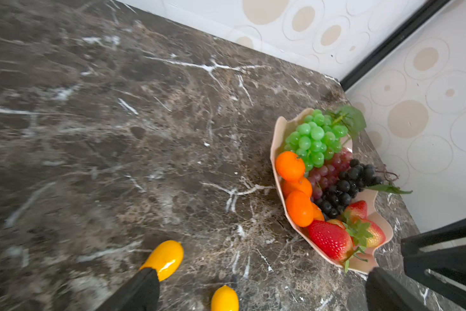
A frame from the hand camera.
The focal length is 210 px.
If the marble at (118,113) were slid straight up to the top edge of the photo, would it still be in the right half? No.
Going by the picture, should the marble at (118,113) be shifted right or left to make it more off-centre? Left.
